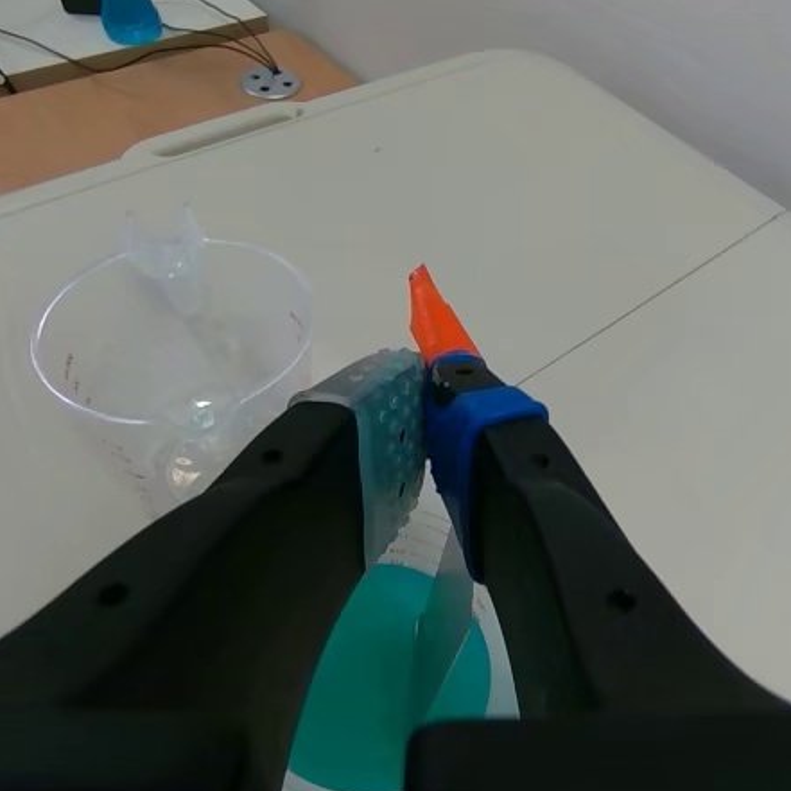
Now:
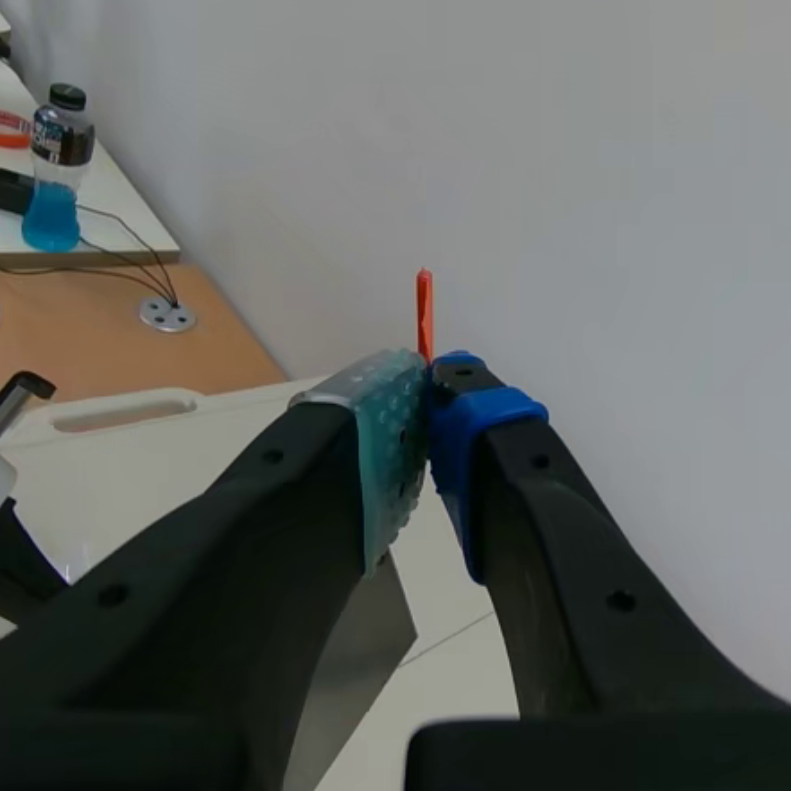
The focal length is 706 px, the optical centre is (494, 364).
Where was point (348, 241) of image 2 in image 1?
out of view
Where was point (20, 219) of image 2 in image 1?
[99, 19]
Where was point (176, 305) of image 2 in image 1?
[278, 71]
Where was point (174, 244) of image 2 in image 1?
[259, 10]
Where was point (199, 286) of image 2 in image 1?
[296, 47]
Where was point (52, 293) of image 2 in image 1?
[153, 84]
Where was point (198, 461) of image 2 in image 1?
[319, 165]
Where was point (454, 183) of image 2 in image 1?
out of view
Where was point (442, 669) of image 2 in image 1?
[647, 335]
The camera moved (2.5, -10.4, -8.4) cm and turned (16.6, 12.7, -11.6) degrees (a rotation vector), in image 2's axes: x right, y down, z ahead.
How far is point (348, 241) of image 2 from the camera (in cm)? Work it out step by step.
Match in image 1: out of view, so can't triangulate
Estimated depth ≈ 86.0 cm
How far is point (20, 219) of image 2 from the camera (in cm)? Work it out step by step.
Match in image 1: (99, 19)
Lens distortion: too large to triangulate
Estimated depth ≈ 97.4 cm
